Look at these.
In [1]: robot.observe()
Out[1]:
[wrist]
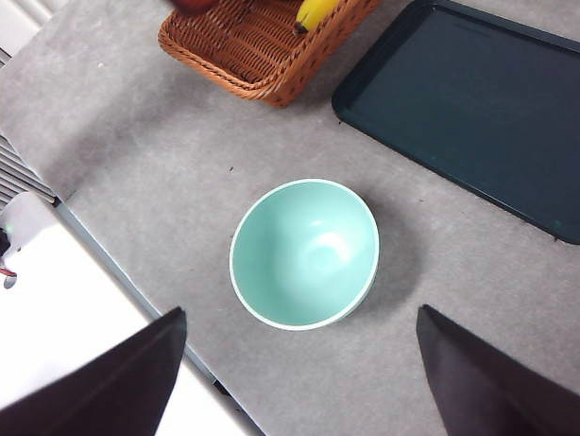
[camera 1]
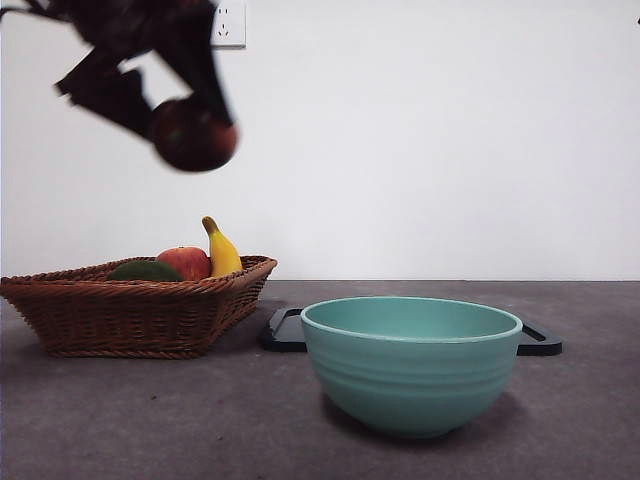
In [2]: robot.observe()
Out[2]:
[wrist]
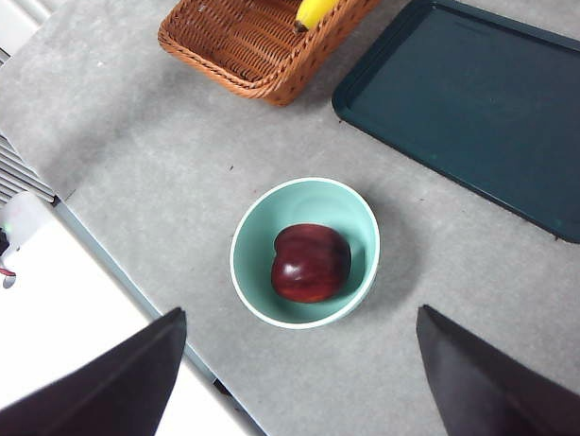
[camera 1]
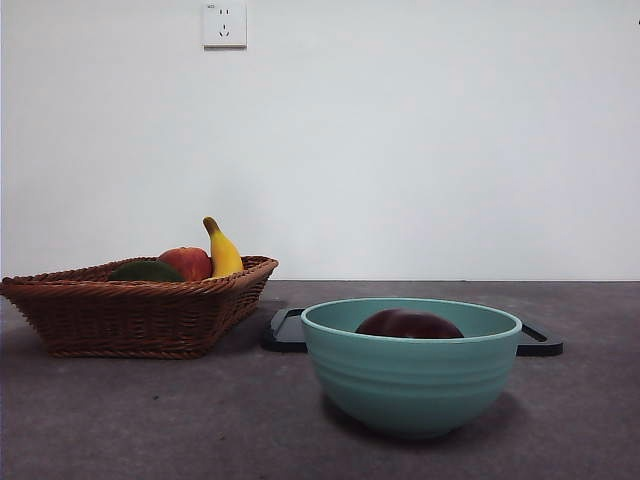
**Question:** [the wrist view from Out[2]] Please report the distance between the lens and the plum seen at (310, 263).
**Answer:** ~0.321 metres.

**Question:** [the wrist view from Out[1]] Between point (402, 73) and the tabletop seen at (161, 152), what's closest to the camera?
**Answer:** Point (402, 73).

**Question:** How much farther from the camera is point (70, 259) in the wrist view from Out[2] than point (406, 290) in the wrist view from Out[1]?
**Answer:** 0.136 metres.

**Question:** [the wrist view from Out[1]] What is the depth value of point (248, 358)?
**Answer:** ~0.362 metres.

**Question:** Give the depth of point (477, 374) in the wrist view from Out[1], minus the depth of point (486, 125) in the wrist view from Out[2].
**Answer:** -0.278 metres.

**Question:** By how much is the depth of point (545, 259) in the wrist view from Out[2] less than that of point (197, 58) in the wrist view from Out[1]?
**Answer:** 0.127 metres.

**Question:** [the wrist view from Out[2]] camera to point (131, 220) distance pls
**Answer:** ~0.466 metres.

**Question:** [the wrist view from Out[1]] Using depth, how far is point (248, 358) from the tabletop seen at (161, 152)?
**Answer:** ~0.260 metres.

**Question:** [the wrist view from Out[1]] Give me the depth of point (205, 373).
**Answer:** ~0.377 metres.

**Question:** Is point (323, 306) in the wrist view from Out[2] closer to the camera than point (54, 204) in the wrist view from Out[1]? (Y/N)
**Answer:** Y.

